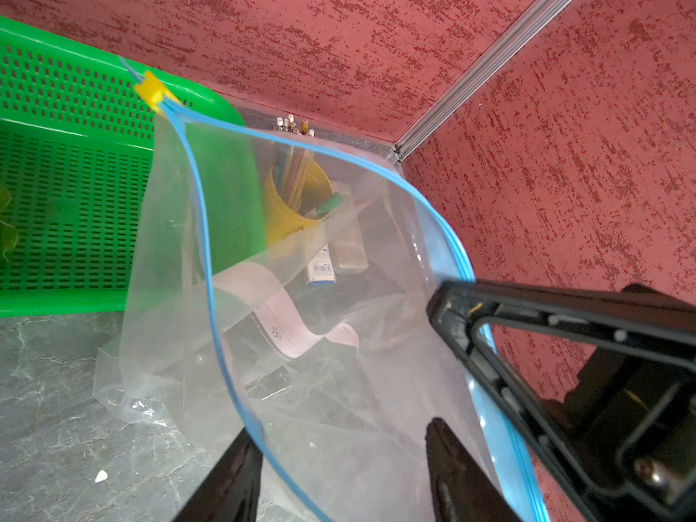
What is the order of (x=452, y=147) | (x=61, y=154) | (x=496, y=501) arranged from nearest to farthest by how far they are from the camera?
(x=496, y=501)
(x=61, y=154)
(x=452, y=147)

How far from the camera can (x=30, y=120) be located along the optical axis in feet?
1.116

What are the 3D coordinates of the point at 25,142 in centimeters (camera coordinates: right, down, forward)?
(-35.5, -12.2, 33.5)

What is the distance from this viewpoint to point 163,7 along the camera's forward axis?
0.408m

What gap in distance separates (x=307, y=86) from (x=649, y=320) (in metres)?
0.617

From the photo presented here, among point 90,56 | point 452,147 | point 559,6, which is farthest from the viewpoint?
point 452,147

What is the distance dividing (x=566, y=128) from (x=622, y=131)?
0.082m

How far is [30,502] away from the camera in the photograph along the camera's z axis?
0.829 feet

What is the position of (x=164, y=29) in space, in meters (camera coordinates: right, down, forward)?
(-0.259, -0.306, 0.431)

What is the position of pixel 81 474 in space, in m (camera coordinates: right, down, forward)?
(-0.239, 0.179, 0.275)

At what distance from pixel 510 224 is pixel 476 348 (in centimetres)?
62.8

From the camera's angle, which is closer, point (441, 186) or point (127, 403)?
point (127, 403)

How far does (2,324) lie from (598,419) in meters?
0.436

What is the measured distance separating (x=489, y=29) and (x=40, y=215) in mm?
753

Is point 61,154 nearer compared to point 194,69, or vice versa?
point 61,154

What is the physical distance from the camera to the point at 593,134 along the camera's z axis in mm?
536

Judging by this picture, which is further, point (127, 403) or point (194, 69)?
point (194, 69)

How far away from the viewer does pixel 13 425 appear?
0.860 feet

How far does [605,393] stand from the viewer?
0.100 meters

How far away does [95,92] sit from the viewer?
13.47 inches

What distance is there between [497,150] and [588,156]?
0.545 feet

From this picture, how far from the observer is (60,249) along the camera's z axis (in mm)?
319

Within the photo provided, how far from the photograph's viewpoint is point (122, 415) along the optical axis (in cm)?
30.5
